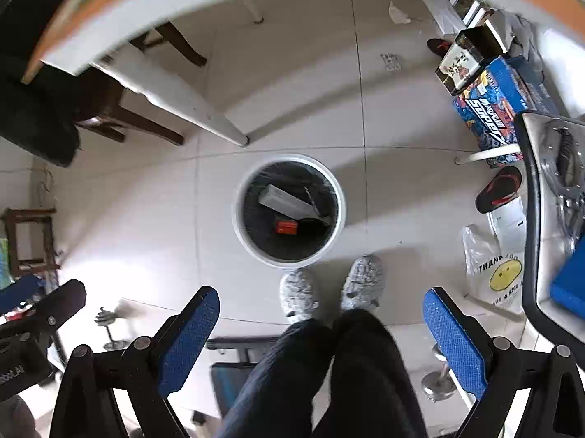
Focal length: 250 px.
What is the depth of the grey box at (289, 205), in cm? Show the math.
True size ≈ 16.2 cm
Opposite edges: (261, 191), (314, 218)
Apparent size = √((314 - 261)² + (218 - 191)²) = 59 px
Depth = focal length × true size / apparent size = 250 × 16.2 / 59 = 68.6 cm
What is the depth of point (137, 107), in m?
0.87
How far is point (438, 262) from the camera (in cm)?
78.8
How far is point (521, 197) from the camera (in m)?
0.73
